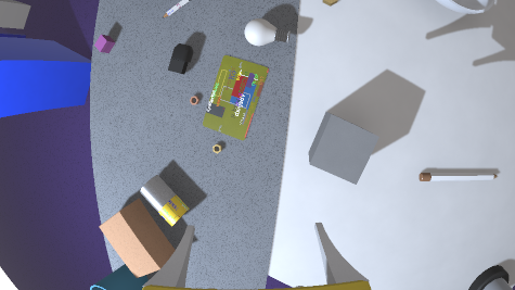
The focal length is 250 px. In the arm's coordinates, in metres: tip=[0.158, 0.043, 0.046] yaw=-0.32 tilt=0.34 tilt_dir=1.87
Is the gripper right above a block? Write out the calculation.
Block: at (342, 148)
Spot straight below the gripper: (279, 164)
Error right in the image ≈ 0.060 m
Error up in the image ≈ 0.031 m
Image right, in the arm's axes = (cos(yaw), sin(yaw)) = (cos(-0.32), sin(-0.32)) = (0.949, -0.315)
Image up, in the arm's axes = (-sin(yaw), cos(yaw)) = (0.315, 0.949)
Move = error right · image right + error up · image up = 0.060 · (0.949, -0.315) + 0.031 · (0.315, 0.949) = (0.067, 0.011) m
Goal = tip + move = (0.158, 0.043) + (0.067, 0.011) = (0.225, 0.054) m
Distance to move = √(0.067² + 0.011²) = 0.068 m
Lined up (within 0.02 m)? 0.068 ≥ 0.02, so no
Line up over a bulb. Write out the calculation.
Bulb: at (265, 33)
Spot straight below the gripper: (279, 164)
Error right in the image ≈ -0.011 m
Error up in the image ≈ 0.140 m
Image right, in the arm's axes = (cos(yaw), sin(yaw)) = (cos(-0.32), sin(-0.32)) = (0.949, -0.315)
Image up, in the arm's axes = (-sin(yaw), cos(yaw)) = (0.315, 0.949)
Move = error right · image right + error up · image up = -0.011 · (0.949, -0.315) + 0.140 · (0.315, 0.949) = (0.034, 0.136) m
Goal = tip + move = (0.158, 0.043) + (0.034, 0.136) = (0.192, 0.179) m
Distance to move = √(0.034² + 0.136²) = 0.140 m
Already lined up (within 0.02 m)? 0.140 ≥ 0.02, so no
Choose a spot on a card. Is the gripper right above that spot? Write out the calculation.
Card: at (234, 97)
Spot straight below the gripper: (279, 164)
Error right in the image ≈ -0.050 m
Error up in the image ≈ 0.076 m
Image right, in the arm's axes = (cos(yaw), sin(yaw)) = (cos(-0.32), sin(-0.32)) = (0.949, -0.315)
Image up, in the arm's axes = (-sin(yaw), cos(yaw)) = (0.315, 0.949)
Move = error right · image right + error up · image up = -0.050 · (0.949, -0.315) + 0.076 · (0.315, 0.949) = (-0.024, 0.088) m
Goal = tip + move = (0.158, 0.043) + (-0.024, 0.088) = (0.134, 0.131) m
Distance to move = √((-0.024)² + 0.088²) = 0.091 m
Lined up (within 0.02 m)? 0.091 ≥ 0.02, so no
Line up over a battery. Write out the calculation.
Battery: at (164, 200)
Spot straight below the gripper: (279, 164)
Error right in the image ≈ -0.136 m
Error up in the image ≈ -0.041 m
Image right, in the arm's axes = (cos(yaw), sin(yaw)) = (cos(-0.32), sin(-0.32)) = (0.949, -0.315)
Image up, in the arm's axes = (-sin(yaw), cos(yaw)) = (0.315, 0.949)
Move = error right · image right + error up · image up = -0.136 · (0.949, -0.315) + (-0.041) · (0.315, 0.949) = (-0.142, 0.004) m
Goal = tip + move = (0.158, 0.043) + (-0.142, 0.004) = (0.016, 0.047) m
Distance to move = √((-0.142)² + 0.004²) = 0.142 m
Already lined up (within 0.02 m)? 0.142 ≥ 0.02, so no
